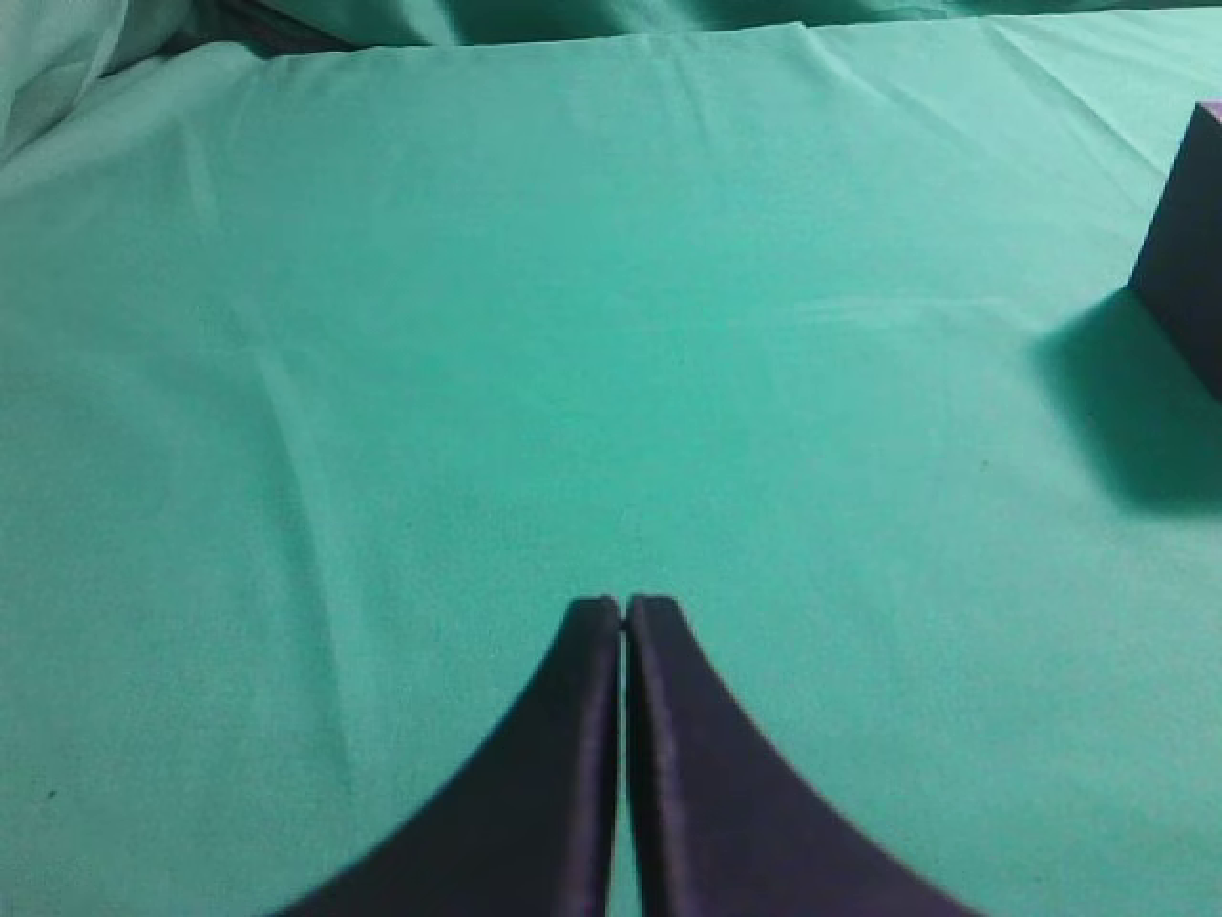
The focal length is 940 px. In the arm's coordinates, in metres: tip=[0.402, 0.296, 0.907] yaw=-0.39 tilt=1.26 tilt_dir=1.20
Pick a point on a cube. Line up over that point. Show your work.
Cube: at (1188, 247)
Where the gripper would land: below the image
Gap right in the image ~ 0.206 m
Gap up in the image ~ 0.245 m
Image right, in the arm's axes = (cos(yaw), sin(yaw)) = (cos(-0.39), sin(-0.39)) = (0.925, -0.380)
Image up, in the arm's axes = (-sin(yaw), cos(yaw)) = (0.380, 0.925)
Move = gap right * image right + gap up * image up = 0.206 * (0.925, -0.380) + 0.245 * (0.380, 0.925) = (0.284, 0.148) m
Target = tip + move = (0.402, 0.296) + (0.284, 0.148) = (0.686, 0.444) m
Distance to move = sqrt(0.284**2 + 0.148**2) = 0.320 m
Already lined up (within 0.02 m)? 0.320 >= 0.02, so no
